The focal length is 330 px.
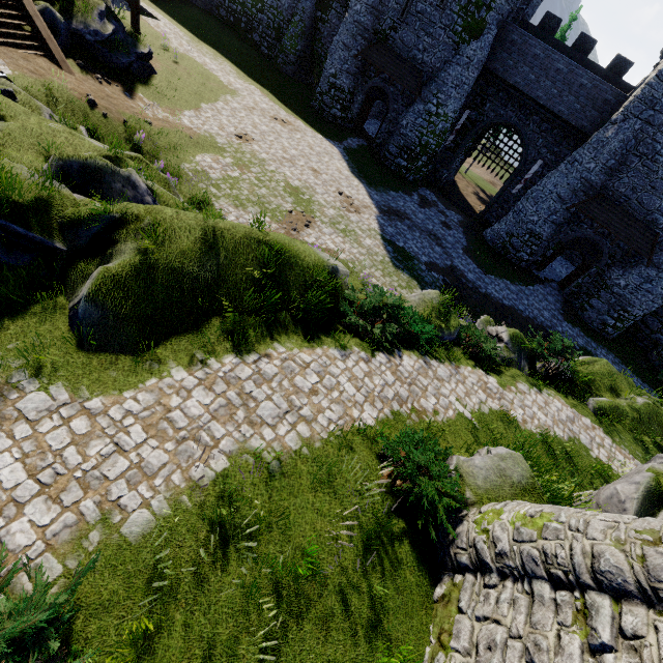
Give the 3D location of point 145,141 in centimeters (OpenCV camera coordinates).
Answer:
(-868, -887, 1548)

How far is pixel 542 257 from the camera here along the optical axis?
1007 inches

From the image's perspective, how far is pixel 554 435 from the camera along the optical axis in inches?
445

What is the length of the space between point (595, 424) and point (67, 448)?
16.4 meters

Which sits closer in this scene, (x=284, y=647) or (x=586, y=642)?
(x=586, y=642)

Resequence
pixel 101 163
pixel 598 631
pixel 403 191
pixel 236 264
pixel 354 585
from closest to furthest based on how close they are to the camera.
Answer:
pixel 598 631
pixel 354 585
pixel 236 264
pixel 101 163
pixel 403 191

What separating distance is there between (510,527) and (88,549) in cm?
665

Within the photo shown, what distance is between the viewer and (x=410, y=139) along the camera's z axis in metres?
26.5

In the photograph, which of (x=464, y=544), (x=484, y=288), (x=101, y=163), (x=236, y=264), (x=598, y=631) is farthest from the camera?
(x=484, y=288)

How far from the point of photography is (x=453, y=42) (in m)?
22.9

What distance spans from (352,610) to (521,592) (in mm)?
2683

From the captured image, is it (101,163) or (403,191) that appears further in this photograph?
(403,191)

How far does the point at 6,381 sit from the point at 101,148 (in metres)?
8.55

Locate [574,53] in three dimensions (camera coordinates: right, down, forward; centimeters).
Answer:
(1778, -2036, 2427)

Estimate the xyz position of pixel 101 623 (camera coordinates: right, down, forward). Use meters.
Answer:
(-2.96, 3.74, 4.25)

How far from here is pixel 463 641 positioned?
5.18 meters

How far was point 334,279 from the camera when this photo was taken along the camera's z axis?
33.9ft

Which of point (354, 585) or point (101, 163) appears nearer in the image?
point (354, 585)

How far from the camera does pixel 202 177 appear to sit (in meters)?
16.1

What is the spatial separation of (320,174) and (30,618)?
22.3 meters

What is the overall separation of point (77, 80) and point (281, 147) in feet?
34.8

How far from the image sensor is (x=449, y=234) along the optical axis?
80.4 ft

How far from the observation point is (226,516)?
539 centimetres
